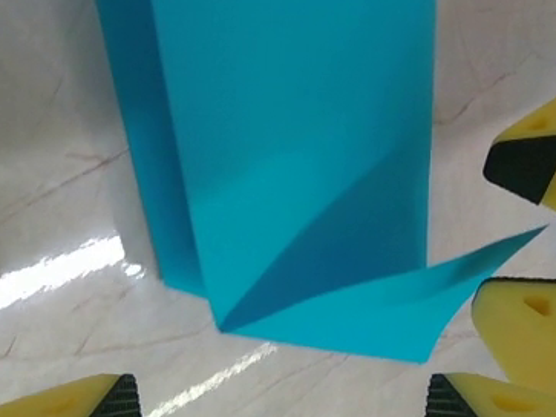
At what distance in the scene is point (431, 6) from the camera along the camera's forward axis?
0.513 ft

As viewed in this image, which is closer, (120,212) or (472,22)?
(120,212)

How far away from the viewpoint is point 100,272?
0.12 metres

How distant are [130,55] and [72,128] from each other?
1.6 cm

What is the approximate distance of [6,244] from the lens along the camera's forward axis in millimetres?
103

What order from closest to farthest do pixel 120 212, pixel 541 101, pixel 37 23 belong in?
pixel 37 23 → pixel 120 212 → pixel 541 101

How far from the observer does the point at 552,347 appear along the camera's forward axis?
12.6 cm

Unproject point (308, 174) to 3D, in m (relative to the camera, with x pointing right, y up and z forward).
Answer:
(0.007, 0.008, 0.139)

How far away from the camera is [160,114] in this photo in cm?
11.0

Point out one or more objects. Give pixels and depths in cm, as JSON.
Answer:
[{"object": "paper", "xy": [285, 66], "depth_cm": 12.5}]

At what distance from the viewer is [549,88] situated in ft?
0.77

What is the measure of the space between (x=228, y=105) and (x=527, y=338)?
0.268 feet

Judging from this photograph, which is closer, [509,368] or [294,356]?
[509,368]

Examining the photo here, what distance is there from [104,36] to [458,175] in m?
0.14

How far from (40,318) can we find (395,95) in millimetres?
100

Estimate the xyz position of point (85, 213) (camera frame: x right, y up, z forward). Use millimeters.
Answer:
(-36, -1, 112)

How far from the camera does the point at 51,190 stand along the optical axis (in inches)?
4.16

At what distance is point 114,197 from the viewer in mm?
115
